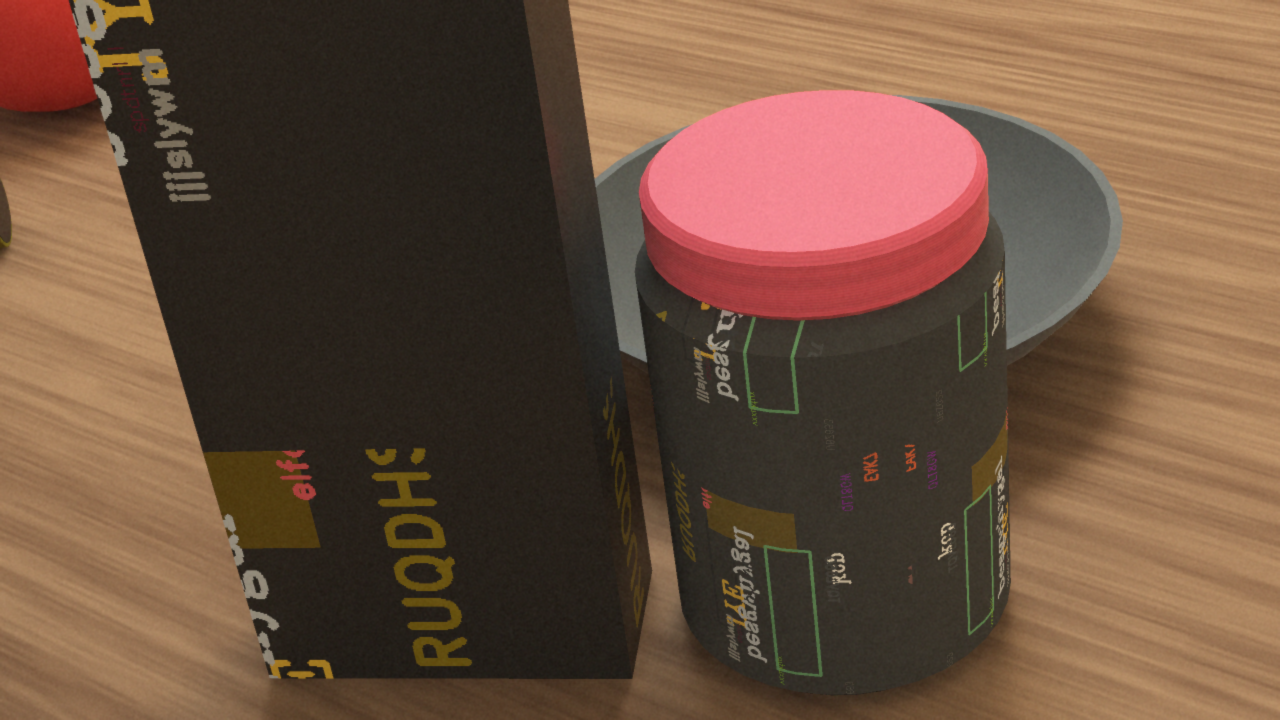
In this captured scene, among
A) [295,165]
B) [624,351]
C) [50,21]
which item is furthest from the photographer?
[50,21]

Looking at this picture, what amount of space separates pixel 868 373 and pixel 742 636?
0.076 metres

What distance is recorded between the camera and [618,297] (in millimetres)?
544

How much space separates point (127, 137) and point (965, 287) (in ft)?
0.527

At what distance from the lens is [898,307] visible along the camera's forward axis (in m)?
0.377

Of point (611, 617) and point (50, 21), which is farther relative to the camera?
point (50, 21)

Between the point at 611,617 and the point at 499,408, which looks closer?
the point at 499,408

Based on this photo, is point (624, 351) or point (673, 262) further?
point (624, 351)

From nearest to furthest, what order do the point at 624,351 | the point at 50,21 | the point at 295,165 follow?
the point at 295,165 → the point at 624,351 → the point at 50,21

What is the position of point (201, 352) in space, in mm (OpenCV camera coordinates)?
(-88, -2, 405)

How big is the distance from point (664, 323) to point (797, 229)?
0.034 m

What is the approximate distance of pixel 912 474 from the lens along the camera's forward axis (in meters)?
0.393

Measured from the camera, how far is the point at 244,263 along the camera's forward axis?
1.284 ft

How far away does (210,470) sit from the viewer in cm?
42.3

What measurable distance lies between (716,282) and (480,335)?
5.0cm

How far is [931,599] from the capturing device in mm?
413

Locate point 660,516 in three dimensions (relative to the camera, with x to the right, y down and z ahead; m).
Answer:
(0.005, 0.038, 0.489)

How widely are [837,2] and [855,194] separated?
35.2 centimetres

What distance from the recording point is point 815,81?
67.1 centimetres

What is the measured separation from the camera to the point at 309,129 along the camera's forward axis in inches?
14.66

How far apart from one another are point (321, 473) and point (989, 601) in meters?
0.143

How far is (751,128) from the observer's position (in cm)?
41.0

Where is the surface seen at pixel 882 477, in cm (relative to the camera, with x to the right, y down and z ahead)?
(4.7, 2.3, 39.1)
